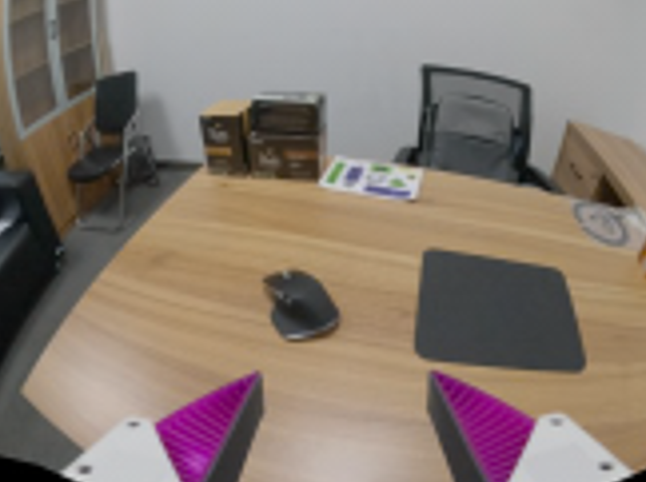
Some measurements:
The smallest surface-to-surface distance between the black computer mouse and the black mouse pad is 9.9 centimetres.
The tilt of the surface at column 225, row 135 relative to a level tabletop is 89 deg.
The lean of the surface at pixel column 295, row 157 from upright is 0 deg.
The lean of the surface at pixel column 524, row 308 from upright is 90 deg.
